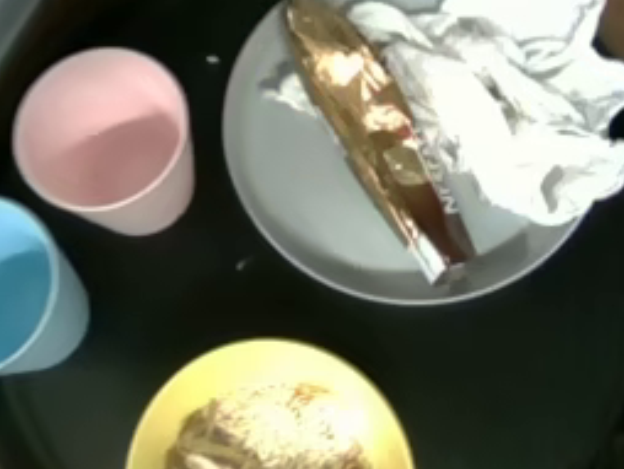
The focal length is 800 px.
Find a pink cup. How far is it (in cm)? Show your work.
Location: (104, 151)
Opposite edges: (103, 50), (103, 224)
Apparent size = 224 - 50 = 174 px
Real size ~ 8.0 cm
Distance from the camera = focal length * real size / apparent size = 800 * 8.0 / 174 = 36.8 cm
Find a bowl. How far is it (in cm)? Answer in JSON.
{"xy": [251, 364], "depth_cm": 36.4}
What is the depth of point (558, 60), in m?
0.388
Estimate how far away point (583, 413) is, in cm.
36.1
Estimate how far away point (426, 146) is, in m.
0.383
